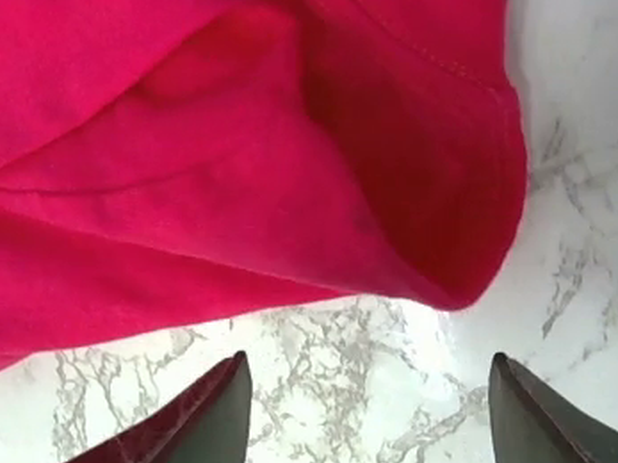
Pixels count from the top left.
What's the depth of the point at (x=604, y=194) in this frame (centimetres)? 15 cm
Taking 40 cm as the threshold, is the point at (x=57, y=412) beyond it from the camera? no
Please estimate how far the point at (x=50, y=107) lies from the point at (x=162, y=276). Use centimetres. 6 cm
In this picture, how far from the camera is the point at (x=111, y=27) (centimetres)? 19 cm
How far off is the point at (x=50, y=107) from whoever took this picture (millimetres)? 203 mm
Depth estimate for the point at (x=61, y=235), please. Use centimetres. 21 cm
